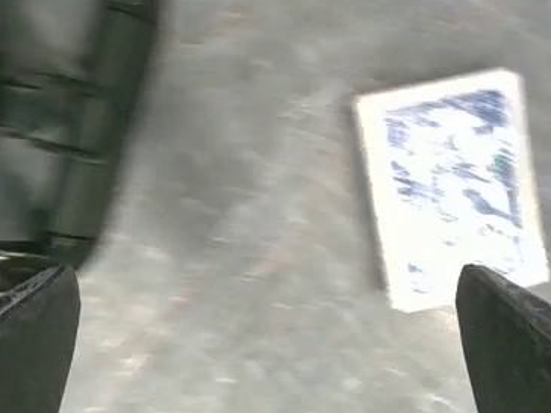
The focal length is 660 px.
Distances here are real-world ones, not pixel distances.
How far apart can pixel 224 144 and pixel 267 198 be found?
2.9 centimetres

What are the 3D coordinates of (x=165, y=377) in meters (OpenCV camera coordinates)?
(-0.048, 0.074, 0.284)

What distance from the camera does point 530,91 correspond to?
28.6 centimetres

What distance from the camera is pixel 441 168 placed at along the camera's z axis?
0.266 meters

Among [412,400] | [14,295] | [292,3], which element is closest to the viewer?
[14,295]

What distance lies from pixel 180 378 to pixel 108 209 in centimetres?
8.2

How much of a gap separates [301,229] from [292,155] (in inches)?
1.26

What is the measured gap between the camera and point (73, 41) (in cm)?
25.8

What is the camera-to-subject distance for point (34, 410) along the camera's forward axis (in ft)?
0.394

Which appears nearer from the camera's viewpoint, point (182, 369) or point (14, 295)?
point (14, 295)

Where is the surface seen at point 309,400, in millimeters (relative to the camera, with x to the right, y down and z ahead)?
(15, 86, 292)

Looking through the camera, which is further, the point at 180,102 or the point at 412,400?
the point at 412,400

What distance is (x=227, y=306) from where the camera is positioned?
283 millimetres

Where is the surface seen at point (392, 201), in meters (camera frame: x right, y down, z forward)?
(0.047, -0.002, 0.266)

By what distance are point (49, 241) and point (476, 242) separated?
17.1cm

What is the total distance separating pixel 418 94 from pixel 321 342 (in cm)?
11.4

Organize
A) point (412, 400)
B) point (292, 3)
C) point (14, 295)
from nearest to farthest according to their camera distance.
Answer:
point (14, 295), point (292, 3), point (412, 400)

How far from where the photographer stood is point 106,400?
282 mm

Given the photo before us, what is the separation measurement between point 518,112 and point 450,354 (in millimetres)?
111

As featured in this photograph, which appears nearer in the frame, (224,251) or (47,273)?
(47,273)

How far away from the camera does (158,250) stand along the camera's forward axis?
0.277 m

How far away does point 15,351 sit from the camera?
0.369ft

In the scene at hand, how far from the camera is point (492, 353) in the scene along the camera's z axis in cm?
12.6
